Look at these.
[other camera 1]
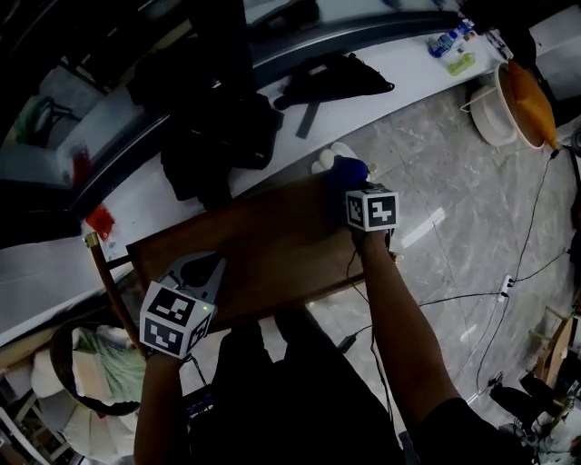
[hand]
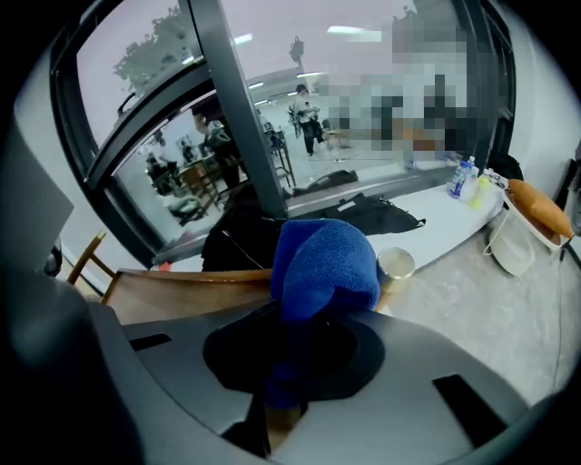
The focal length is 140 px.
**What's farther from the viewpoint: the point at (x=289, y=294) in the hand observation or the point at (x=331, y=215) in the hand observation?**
the point at (x=331, y=215) in the hand observation

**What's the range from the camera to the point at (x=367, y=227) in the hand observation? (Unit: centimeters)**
48.6 cm

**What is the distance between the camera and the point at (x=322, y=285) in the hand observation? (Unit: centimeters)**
6.3 cm

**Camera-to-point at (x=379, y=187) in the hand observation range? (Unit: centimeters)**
62.1 cm

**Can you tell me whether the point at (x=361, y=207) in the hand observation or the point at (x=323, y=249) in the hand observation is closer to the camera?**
the point at (x=323, y=249) in the hand observation

